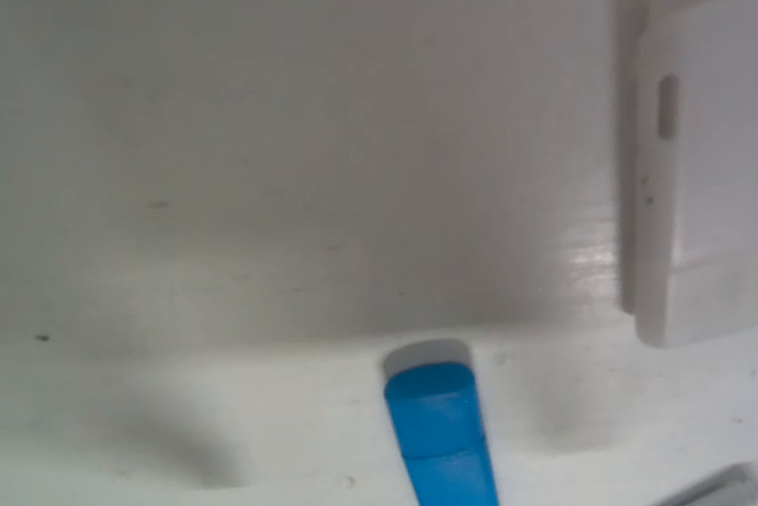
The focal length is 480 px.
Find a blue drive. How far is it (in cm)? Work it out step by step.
Location: (433, 393)
Opposite edges: (407, 470), (487, 450)
Size in pixels = sqrt((487 - 407)**2 + (470 - 450)**2) = 82 px
Actual size ~ 1.6 cm
Depth = focal length * actual size / size in pixels = 480 * 1.6 / 82 = 9.4 cm
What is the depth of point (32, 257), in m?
0.072
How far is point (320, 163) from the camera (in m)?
0.067
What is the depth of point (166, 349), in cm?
8.4
